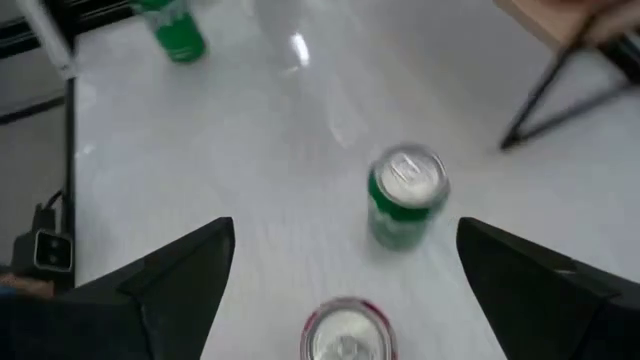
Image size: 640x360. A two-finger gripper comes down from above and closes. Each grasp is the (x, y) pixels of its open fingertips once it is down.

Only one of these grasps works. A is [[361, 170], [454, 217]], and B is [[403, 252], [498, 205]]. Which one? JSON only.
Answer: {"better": "A", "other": "misses"}

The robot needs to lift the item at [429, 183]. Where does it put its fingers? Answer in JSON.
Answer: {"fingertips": [[357, 180], [455, 206]]}

